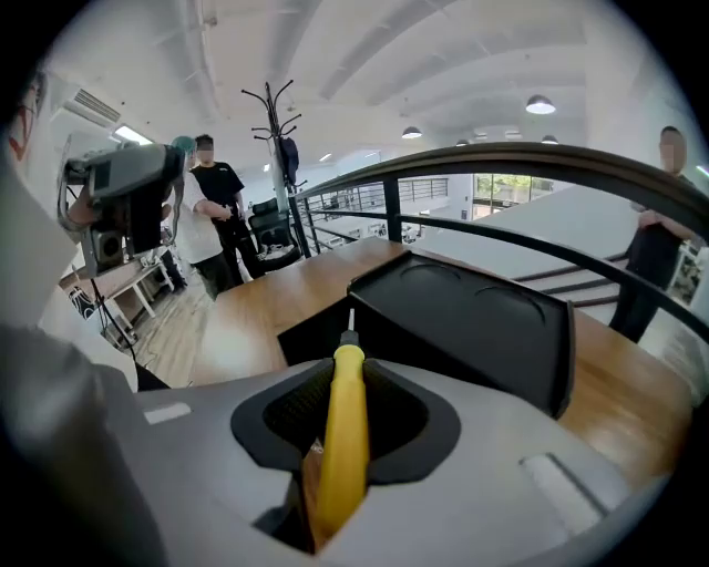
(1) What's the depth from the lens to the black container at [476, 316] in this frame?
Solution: I'd estimate 152mm.
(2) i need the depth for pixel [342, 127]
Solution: 3651mm.
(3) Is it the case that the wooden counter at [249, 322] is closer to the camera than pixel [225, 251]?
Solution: yep
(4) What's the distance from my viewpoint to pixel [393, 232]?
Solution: Around 760mm.
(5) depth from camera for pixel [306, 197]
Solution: 1642mm from the camera.
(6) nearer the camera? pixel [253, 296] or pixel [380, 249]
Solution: Pixel [253, 296] is in front.
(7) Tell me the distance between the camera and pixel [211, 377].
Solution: Close to 192mm.
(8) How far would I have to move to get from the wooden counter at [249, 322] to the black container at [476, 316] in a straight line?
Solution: approx 379mm
